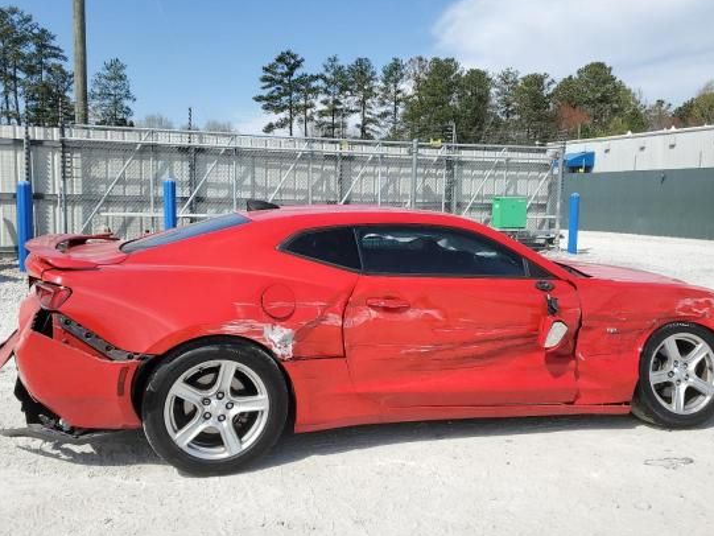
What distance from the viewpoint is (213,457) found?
3.58 metres

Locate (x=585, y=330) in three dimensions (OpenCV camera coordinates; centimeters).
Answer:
(139, 38, 410)

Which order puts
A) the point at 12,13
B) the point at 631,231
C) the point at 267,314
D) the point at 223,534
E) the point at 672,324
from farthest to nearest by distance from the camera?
the point at 12,13 → the point at 631,231 → the point at 672,324 → the point at 267,314 → the point at 223,534

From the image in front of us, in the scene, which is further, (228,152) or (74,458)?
(228,152)

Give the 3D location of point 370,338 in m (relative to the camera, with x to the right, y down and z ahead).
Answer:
(0.07, 0.39, 3.76)

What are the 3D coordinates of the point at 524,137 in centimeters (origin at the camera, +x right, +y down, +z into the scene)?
(1512, -1171, 6114)

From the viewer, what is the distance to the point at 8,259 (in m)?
13.0

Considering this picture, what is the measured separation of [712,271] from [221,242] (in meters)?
12.9

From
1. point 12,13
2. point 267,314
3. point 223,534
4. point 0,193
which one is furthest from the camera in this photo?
point 12,13

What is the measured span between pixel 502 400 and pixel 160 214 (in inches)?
445

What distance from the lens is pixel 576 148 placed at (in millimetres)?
38382

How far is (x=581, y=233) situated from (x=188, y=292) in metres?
29.2

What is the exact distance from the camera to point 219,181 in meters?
15.0

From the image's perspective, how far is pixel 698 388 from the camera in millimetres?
4325

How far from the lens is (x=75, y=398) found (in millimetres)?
3453

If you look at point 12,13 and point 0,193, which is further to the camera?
point 12,13

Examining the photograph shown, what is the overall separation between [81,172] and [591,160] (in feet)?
95.9

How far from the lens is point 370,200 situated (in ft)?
53.2

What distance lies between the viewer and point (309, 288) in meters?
3.71

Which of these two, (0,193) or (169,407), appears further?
(0,193)

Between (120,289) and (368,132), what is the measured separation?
195ft

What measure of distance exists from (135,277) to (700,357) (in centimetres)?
349

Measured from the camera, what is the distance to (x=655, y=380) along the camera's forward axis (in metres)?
4.27
